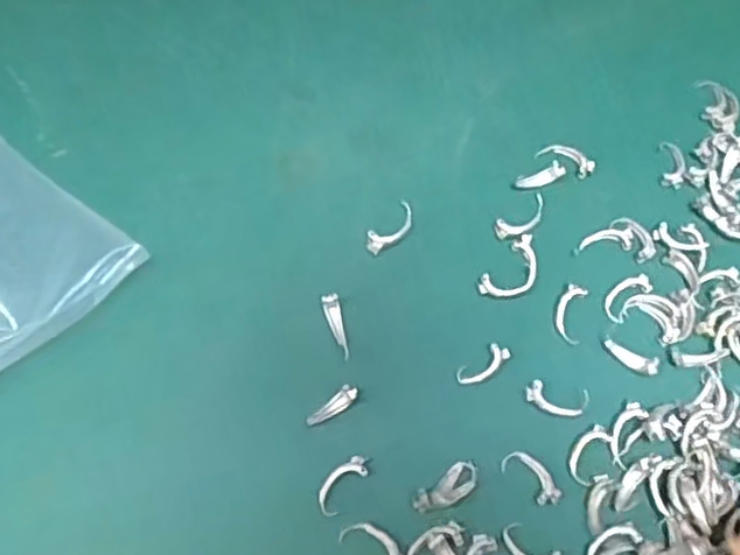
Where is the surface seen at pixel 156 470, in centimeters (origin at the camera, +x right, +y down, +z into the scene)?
(-7.5, 6.8, 27.5)

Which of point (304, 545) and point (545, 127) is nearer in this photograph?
point (304, 545)

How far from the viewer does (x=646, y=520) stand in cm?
26.1

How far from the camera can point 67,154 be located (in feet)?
1.05

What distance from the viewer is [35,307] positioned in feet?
0.90

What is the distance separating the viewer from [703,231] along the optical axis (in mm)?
305

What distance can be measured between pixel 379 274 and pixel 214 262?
65mm

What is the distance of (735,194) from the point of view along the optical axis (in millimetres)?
310

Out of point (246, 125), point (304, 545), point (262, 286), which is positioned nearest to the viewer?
point (304, 545)

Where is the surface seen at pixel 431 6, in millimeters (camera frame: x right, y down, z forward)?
(28, -125, 359)

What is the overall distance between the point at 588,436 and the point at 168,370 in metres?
0.15

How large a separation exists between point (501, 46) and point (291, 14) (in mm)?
96

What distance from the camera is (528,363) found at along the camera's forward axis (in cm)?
28.4

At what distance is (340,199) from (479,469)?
118 millimetres

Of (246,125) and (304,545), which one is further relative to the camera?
(246,125)

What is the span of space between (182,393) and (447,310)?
10.2 centimetres

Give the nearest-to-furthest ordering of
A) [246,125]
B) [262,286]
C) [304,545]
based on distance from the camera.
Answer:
[304,545] < [262,286] < [246,125]

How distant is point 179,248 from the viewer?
306mm

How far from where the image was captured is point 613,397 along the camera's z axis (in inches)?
10.99

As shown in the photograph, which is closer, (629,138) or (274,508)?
(274,508)

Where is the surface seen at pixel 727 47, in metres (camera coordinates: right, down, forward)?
(0.159, -0.103, 0.346)

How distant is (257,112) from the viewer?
332 millimetres

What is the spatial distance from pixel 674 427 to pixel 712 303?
2.03 inches
